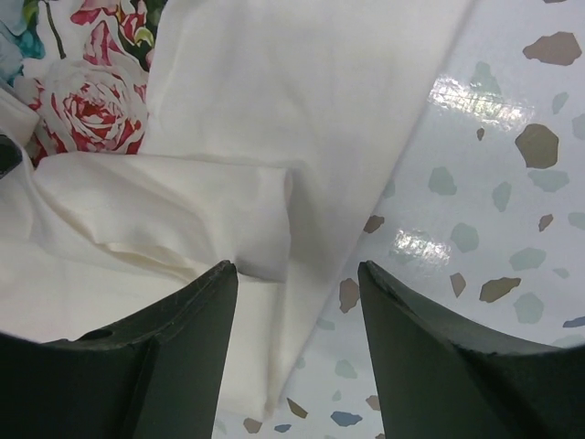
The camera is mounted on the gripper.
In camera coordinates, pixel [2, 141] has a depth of 0.14 meters.
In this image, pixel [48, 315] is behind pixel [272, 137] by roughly 0.05 meters.
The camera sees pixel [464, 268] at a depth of 0.18 meters.
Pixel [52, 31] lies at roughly 0.16 meters from the camera.
